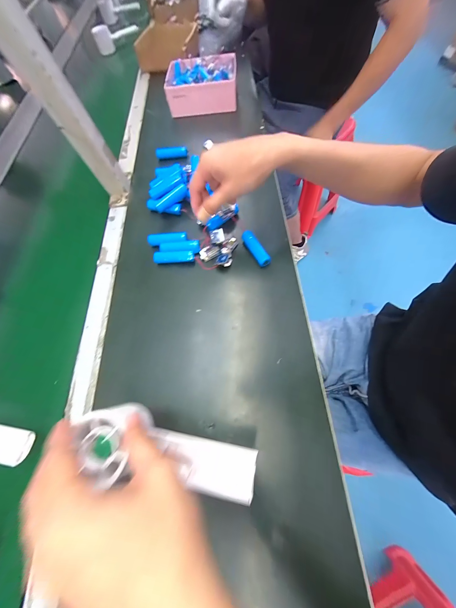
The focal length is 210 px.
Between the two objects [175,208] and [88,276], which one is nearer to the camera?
[175,208]

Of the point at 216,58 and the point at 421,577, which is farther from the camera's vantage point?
the point at 421,577

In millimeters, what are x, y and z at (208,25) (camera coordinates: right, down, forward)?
(-65, -946, 724)

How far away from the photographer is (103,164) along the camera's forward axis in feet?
1.268

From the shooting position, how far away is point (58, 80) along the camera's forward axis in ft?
0.957

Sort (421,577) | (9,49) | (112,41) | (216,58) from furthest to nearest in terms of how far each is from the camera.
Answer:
(112,41)
(421,577)
(216,58)
(9,49)

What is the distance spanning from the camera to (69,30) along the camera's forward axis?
123.4 centimetres

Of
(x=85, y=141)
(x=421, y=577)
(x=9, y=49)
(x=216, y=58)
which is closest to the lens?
(x=9, y=49)

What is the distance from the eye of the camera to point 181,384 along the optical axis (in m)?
0.497

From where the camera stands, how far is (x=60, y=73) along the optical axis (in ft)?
0.969

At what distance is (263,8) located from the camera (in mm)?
666

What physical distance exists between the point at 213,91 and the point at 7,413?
1075 mm

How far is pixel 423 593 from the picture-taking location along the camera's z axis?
1.846 ft

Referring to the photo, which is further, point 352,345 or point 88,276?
point 88,276

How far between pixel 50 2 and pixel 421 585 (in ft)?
9.325

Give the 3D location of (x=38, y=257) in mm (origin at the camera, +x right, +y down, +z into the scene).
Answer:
(-705, -172, 793)

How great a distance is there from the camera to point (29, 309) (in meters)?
0.795

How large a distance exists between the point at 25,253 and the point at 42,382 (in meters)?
0.473

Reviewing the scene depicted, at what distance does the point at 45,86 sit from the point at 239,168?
302 millimetres

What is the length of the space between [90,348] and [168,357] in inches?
8.33

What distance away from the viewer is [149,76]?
0.630 m

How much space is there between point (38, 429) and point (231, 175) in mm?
928

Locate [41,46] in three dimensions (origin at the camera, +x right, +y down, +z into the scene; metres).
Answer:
(-0.235, -0.324, 0.269)
